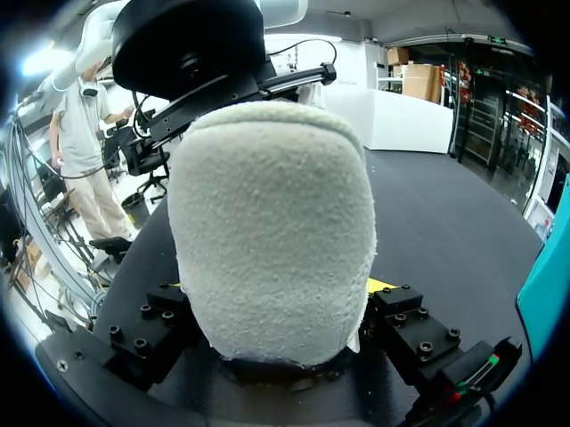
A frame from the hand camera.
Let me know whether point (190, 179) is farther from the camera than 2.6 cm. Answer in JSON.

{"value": true}

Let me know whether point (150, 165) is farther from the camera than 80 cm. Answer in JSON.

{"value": true}

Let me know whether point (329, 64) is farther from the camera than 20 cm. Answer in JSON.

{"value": false}

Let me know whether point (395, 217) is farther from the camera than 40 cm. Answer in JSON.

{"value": false}

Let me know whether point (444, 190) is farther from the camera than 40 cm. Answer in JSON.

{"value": false}

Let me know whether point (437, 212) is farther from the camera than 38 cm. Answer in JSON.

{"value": false}

